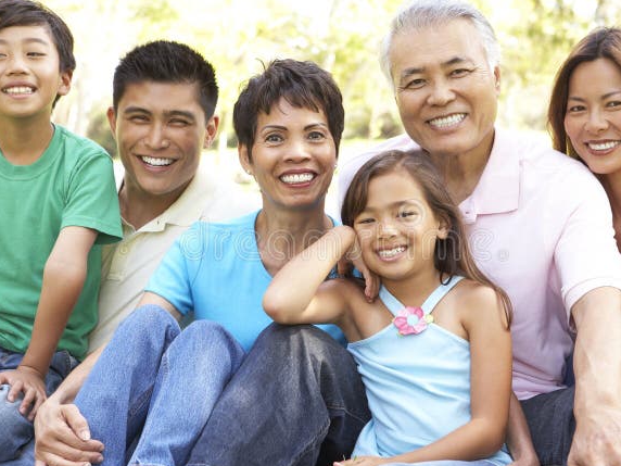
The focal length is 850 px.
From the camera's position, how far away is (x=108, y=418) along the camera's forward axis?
2443 millimetres

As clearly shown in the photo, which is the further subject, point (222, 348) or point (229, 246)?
point (229, 246)

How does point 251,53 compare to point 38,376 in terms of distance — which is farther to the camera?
point 251,53

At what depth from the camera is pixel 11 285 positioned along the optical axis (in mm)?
3242

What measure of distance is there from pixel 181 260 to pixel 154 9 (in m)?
16.5

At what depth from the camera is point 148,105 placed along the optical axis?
337 centimetres

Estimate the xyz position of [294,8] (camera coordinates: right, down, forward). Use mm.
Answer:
(-374, -5368, 20257)

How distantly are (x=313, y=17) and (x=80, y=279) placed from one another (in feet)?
57.7

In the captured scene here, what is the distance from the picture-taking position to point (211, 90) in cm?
357

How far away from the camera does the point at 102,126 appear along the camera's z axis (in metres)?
33.3

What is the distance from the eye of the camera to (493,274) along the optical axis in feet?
9.18

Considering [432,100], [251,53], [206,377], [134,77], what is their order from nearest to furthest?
[206,377] → [432,100] → [134,77] → [251,53]

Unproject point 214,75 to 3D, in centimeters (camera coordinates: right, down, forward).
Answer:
(-40, -66, 359)

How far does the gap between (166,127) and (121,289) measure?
667mm

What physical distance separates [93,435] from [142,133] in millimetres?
1337

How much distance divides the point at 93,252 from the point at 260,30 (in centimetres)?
1624

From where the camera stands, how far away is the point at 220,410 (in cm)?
234

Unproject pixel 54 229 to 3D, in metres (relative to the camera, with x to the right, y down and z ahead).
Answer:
(-0.97, -0.01, 3.25)

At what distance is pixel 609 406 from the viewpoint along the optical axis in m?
2.16

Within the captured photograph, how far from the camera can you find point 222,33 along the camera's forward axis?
1783 cm

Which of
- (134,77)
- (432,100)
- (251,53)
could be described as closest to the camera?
(432,100)

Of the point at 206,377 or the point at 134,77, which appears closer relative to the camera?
the point at 206,377

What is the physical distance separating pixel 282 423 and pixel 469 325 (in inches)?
24.9
